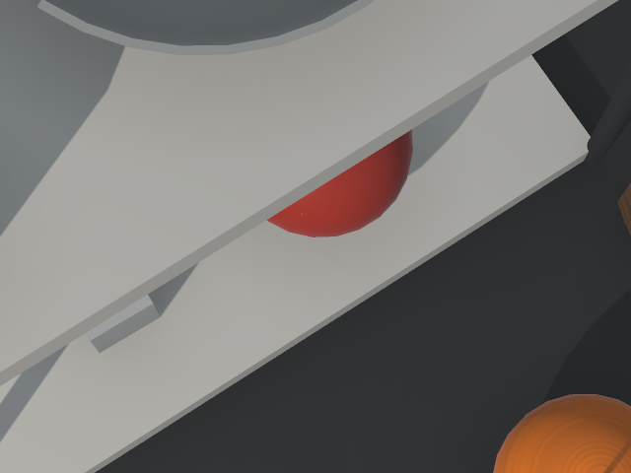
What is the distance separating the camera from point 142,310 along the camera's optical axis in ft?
2.346

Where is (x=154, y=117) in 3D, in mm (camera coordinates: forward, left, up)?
(505, 51, 37)

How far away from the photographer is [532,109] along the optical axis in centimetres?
76.9

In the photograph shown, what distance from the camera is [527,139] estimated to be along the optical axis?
76.6 cm

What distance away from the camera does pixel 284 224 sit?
71.1 cm

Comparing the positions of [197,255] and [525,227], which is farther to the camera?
[525,227]

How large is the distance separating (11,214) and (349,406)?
290 mm

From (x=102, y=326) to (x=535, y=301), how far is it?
20.7 cm

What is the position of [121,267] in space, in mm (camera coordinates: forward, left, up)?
(493, 60, -10)

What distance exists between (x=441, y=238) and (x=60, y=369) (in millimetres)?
187

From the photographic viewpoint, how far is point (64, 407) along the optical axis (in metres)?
0.736

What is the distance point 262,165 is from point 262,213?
1.5 centimetres

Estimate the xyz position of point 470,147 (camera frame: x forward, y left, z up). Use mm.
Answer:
(765, -74, 43)

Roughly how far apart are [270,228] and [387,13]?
0.839ft

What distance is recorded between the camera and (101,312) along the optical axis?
19.45 inches

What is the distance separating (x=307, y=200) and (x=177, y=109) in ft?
0.635

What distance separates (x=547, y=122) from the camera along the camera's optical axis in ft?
2.518

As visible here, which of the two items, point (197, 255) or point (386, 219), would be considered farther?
point (386, 219)

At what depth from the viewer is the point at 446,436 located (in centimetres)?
74.8

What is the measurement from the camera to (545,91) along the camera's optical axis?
0.771 meters
